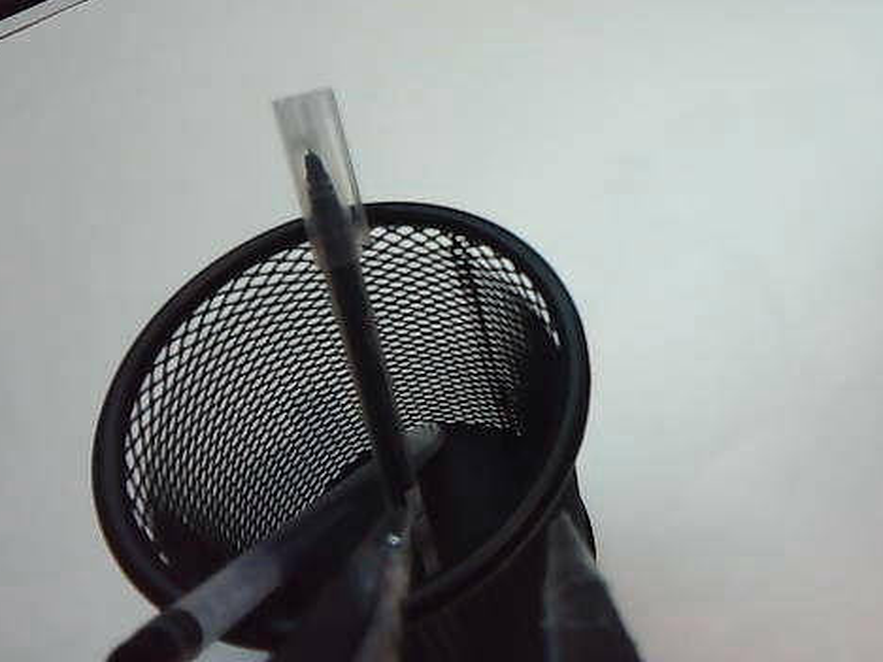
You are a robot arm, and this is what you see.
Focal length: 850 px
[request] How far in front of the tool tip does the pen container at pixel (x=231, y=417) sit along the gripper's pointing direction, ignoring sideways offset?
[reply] 7.9 cm
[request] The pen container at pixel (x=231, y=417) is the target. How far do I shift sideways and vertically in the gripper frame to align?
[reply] Left: 6.4 cm, then down: 5.3 cm
